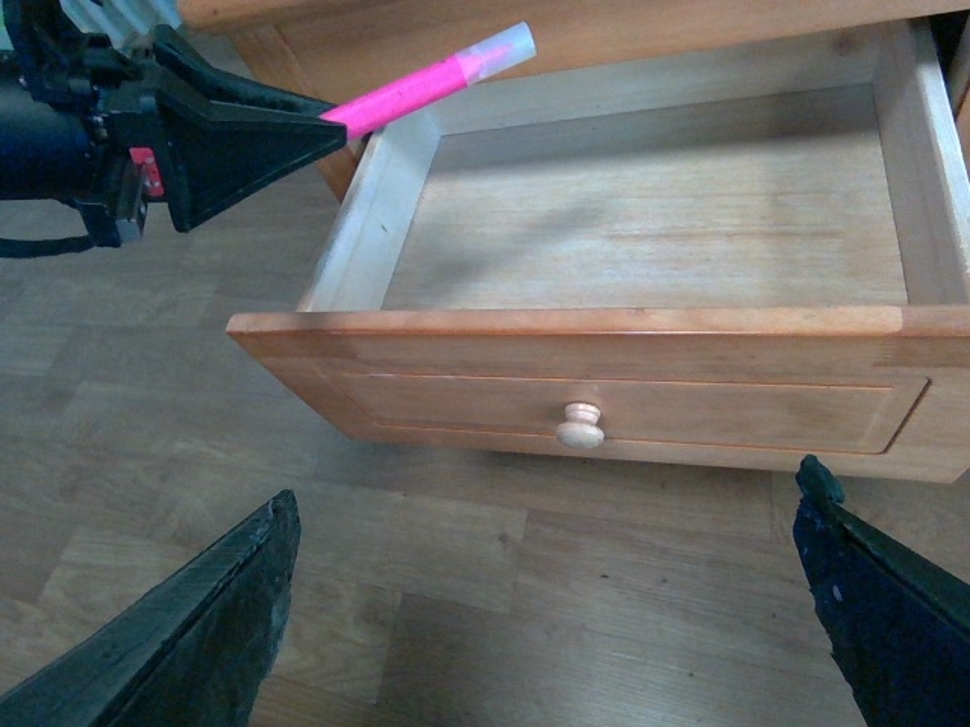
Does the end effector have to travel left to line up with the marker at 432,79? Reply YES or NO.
YES
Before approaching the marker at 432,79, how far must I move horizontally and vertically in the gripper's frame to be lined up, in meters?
0.033 to the left and 0.048 up
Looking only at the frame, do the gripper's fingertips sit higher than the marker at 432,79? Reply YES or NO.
NO
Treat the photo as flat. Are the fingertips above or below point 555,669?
above
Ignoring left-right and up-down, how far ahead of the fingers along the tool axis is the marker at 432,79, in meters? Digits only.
0.225
